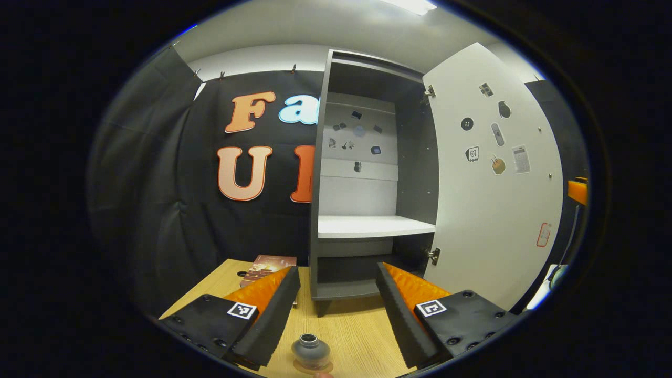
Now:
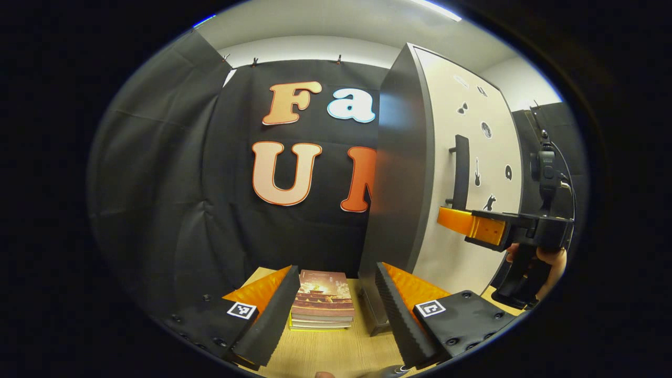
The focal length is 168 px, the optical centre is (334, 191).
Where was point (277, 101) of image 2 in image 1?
[238, 111]
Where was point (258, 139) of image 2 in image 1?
[222, 145]
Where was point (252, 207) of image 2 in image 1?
[218, 204]
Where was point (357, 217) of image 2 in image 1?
[303, 207]
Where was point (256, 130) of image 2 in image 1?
[220, 138]
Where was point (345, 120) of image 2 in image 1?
[293, 123]
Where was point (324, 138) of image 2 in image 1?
[275, 141]
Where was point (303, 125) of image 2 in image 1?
[258, 130]
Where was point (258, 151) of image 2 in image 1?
[221, 155]
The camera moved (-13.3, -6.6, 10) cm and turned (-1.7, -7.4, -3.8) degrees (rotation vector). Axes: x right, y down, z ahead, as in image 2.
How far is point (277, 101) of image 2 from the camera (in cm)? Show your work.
Match in image 1: (238, 111)
Lens distortion: too large to triangulate
Depth by eye: about 69.2 cm
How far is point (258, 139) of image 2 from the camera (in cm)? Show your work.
Match in image 1: (222, 145)
Lens distortion: too large to triangulate
Depth by eye: about 69.1 cm
